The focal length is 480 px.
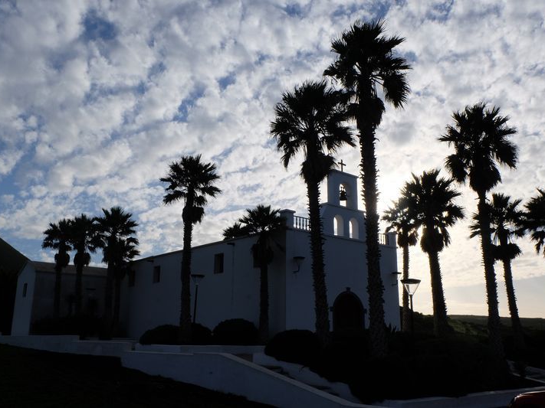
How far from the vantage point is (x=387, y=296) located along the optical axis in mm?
28639

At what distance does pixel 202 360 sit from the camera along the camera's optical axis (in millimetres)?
16834

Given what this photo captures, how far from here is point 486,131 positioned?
76.0 feet

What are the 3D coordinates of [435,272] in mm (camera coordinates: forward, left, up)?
(26228, -8858, -3761)

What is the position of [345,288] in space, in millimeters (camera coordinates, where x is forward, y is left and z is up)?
(26553, -4018, -4652)

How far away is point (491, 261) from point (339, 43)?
12178 millimetres

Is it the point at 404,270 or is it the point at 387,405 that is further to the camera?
the point at 404,270

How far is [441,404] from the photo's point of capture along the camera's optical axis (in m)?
12.9

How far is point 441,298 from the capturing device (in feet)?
85.4

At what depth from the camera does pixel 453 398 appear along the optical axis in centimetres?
1326

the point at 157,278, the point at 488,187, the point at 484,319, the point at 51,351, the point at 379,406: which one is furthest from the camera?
the point at 484,319

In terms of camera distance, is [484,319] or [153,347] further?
[484,319]

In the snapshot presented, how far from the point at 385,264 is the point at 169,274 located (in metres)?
15.1

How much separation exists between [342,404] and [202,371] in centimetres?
637

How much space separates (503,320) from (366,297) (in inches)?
1994

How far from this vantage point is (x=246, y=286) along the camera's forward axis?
26.7m

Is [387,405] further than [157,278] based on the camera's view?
No

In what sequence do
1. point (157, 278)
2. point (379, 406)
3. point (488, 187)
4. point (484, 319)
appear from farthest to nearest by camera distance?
point (484, 319) > point (157, 278) > point (488, 187) > point (379, 406)

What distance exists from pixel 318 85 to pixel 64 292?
1230 inches

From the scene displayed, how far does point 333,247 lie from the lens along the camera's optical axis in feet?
87.0

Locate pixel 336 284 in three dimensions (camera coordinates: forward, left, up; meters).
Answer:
(26.19, -3.46, -4.38)

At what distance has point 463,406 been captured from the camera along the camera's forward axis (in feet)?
44.2

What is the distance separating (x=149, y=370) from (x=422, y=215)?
17.3 m
